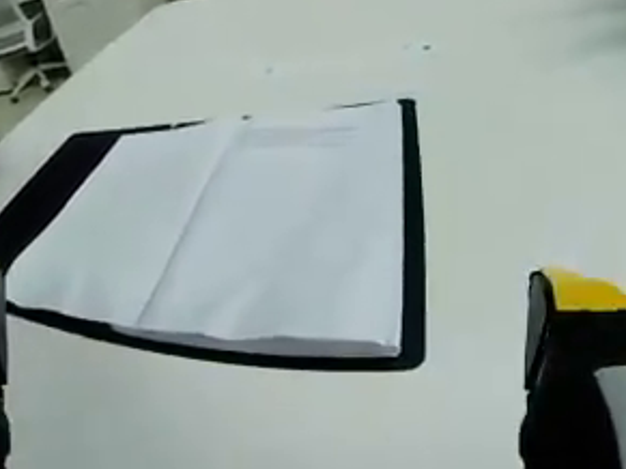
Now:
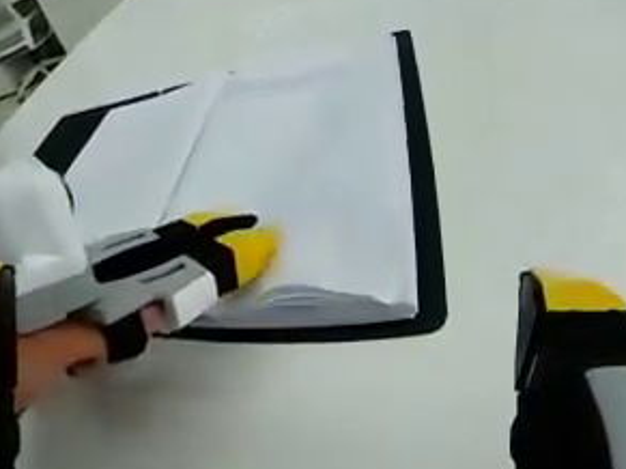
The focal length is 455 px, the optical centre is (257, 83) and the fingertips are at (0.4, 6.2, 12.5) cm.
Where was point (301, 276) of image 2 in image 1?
[296, 315]
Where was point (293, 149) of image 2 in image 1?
[298, 201]
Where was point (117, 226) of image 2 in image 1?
[123, 255]
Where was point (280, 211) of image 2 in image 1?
[281, 258]
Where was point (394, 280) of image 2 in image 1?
[381, 324]
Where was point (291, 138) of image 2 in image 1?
[297, 191]
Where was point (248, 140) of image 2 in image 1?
[257, 188]
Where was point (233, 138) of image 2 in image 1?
[243, 185]
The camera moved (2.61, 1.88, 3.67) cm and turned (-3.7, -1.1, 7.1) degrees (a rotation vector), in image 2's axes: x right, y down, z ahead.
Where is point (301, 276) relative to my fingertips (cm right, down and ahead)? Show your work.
Same point in image 1: (296, 315)
Lens distortion: too large to triangulate
Depth ≈ 23.8 cm
Right of the camera ≈ 2.5 cm
Down from the camera ≈ 10.8 cm
From the fingertips = (right, down, depth) - fingertips = (2.5, 10.8, 23.8) - (0.4, 6.2, 12.5) = (2.1, 4.6, 11.3) cm
If I closed now, would that point be between the fingertips? no
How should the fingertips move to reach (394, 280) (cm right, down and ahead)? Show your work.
Same point in image 1: (381, 324)
Lens distortion: too large to triangulate
Depth ≈ 21.3 cm
Right of the camera ≈ 7.1 cm
Down from the camera ≈ 10.3 cm
From the fingertips = (right, down, depth) - fingertips = (7.1, 10.3, 21.3) - (0.4, 6.2, 12.5) = (6.7, 4.1, 8.8) cm
If I closed now, would that point be between the fingertips? no
